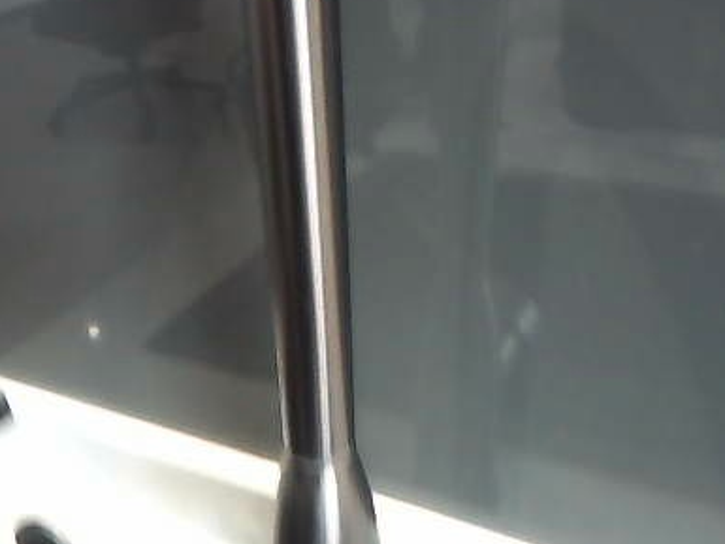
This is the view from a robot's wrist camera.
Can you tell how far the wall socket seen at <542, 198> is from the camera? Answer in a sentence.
I don't see any wall socket in this image.
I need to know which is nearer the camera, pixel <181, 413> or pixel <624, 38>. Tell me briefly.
Closer: pixel <624, 38>
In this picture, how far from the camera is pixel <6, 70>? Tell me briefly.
About 374 millimeters.
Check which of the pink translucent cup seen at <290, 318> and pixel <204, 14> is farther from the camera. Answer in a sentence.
I can't see the pink translucent cup here.
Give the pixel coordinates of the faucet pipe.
<304, 258>
